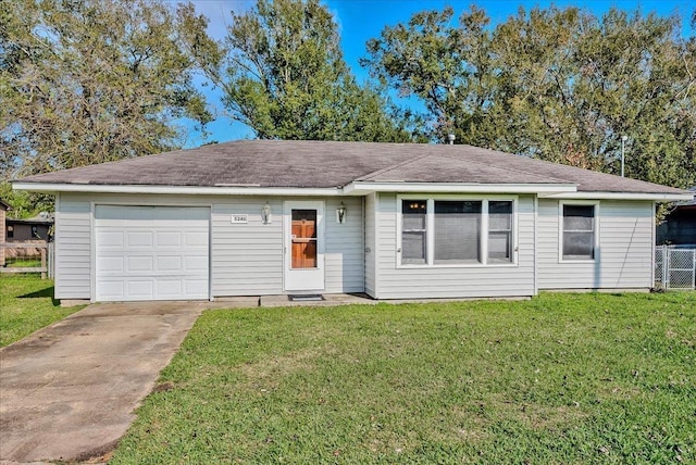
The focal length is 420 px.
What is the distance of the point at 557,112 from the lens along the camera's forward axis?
2120 centimetres

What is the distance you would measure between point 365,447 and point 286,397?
112 centimetres

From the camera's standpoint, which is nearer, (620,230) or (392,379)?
(392,379)

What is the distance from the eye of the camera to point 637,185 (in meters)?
10.5

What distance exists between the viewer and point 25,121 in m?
17.1

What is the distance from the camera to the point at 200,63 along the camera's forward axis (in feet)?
76.4

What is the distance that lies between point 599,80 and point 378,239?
20.0 metres

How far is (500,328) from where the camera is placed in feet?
21.0

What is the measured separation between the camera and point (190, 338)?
5.96 m

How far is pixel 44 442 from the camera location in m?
3.16

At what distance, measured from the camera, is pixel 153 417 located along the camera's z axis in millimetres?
3502

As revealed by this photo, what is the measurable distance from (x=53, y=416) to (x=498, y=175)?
8.07m

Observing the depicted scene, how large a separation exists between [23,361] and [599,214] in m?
11.3

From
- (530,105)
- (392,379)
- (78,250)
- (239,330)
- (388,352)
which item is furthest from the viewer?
(530,105)

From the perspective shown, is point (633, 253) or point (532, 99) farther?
point (532, 99)

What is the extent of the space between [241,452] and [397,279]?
232 inches

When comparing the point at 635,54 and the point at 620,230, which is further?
the point at 635,54

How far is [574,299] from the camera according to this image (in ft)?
29.6

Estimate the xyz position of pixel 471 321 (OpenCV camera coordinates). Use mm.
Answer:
(2000, 1436, 6883)

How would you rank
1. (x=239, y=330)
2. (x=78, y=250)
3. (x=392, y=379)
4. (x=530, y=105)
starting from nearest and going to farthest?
(x=392, y=379)
(x=239, y=330)
(x=78, y=250)
(x=530, y=105)

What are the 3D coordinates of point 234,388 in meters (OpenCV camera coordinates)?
(-1.11, 1.52, 4.13)

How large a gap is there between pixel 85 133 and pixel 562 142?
21.9 meters

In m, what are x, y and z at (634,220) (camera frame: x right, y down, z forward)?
(6.96, -0.30, 10.31)
